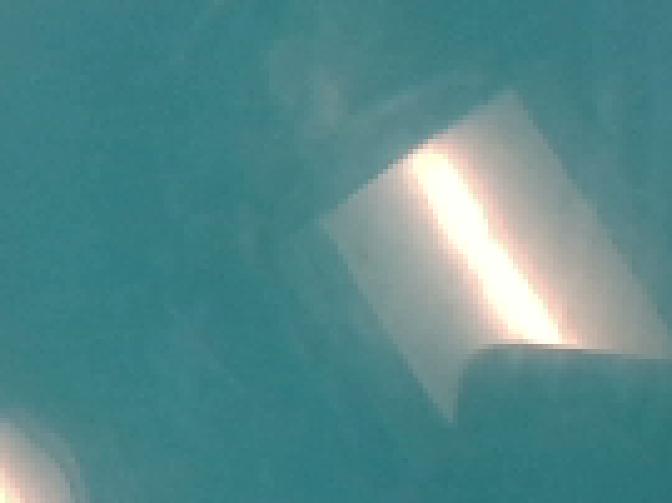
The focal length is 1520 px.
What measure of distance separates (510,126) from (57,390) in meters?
0.04

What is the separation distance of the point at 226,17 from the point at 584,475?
0.123 ft

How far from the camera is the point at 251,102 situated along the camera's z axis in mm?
99

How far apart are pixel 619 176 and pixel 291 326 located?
0.02m

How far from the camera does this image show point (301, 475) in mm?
97

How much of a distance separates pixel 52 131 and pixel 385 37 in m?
0.03

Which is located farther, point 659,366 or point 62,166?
point 62,166

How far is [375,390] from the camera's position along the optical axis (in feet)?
0.31

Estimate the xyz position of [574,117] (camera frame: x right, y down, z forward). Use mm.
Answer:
(14, -8, 88)

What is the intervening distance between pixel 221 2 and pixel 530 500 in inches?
1.49

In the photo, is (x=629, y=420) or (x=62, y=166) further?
(x=62, y=166)

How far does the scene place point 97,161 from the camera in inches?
4.14

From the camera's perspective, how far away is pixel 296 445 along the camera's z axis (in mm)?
98

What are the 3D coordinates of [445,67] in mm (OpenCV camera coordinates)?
(7, -11, 92)

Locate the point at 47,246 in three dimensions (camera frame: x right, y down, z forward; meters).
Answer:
(-0.020, 0.000, 0.108)

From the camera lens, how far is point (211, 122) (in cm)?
10.1

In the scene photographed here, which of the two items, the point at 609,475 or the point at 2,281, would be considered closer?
the point at 609,475

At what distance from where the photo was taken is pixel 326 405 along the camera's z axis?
0.317 feet

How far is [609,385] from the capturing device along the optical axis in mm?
87

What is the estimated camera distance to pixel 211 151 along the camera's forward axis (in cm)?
10.1
